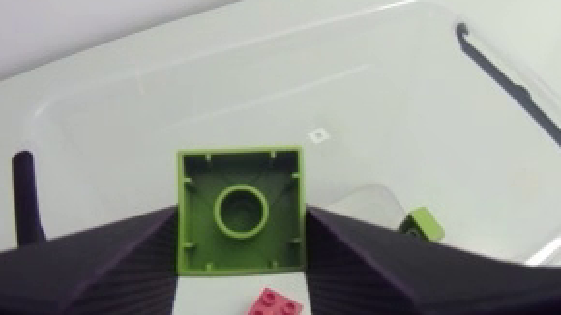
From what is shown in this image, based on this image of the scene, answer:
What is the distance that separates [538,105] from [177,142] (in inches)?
8.83

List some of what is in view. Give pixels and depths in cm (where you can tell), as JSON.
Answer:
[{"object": "container", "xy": [521, 93], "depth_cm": 24.5}, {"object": "lime green brick", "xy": [242, 205], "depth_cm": 11.1}, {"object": "pale green brick", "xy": [418, 225]}]

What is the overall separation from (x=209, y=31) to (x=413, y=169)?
12.47 inches

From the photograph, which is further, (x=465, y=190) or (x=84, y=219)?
(x=465, y=190)

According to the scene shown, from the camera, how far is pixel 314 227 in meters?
0.097

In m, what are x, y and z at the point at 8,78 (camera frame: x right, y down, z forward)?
(-0.357, -0.096, 0.491)

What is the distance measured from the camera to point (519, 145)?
25.6 centimetres

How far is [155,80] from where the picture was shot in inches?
8.98

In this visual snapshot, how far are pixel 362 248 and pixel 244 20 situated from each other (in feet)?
1.737

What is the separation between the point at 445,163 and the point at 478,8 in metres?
0.394

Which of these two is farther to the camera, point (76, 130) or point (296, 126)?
point (296, 126)

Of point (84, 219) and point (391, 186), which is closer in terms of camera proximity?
point (84, 219)

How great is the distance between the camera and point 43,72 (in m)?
0.489

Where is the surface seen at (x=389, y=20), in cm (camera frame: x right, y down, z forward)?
(7.3, -8.8, 27.3)

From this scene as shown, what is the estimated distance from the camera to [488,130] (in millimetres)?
278

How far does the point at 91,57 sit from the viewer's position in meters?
0.507

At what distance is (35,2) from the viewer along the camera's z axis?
0.446 m

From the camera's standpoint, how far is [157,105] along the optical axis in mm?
238
